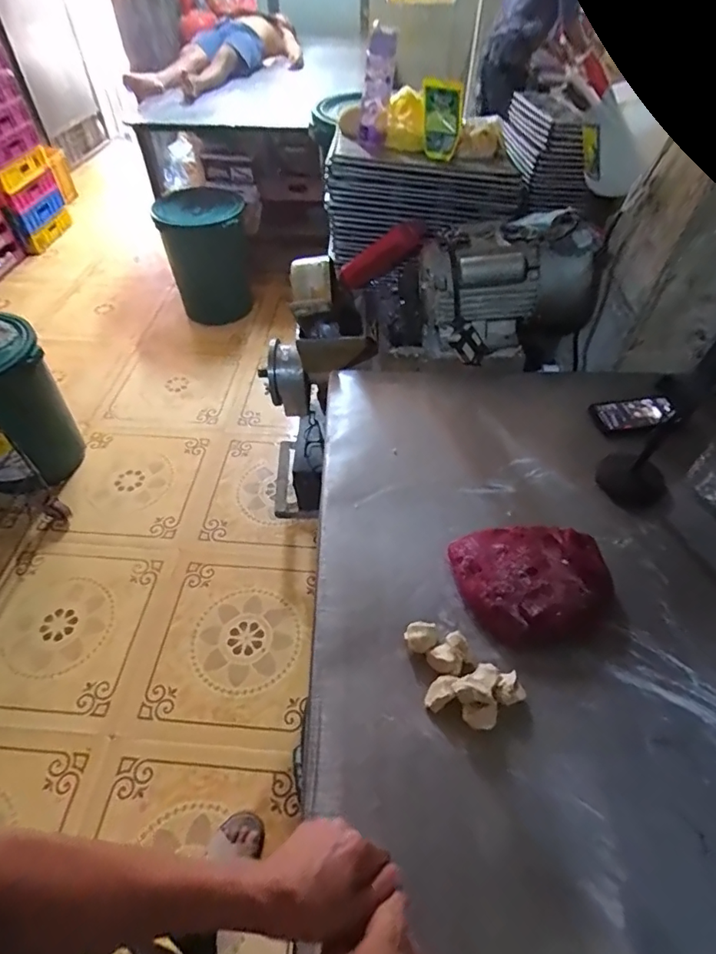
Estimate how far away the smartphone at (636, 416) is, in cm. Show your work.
Edges: (592, 420), (673, 410)
Real size across the view ≈ 16.4 cm
Size in the image = sqrt((673 - 592)^2 + (420 - 410)^2) = 82 px
Focal length ≈ 490 px
Depth = focal length * real size / size in the image = 490 * 16.4 / 82 = 98.0 cm
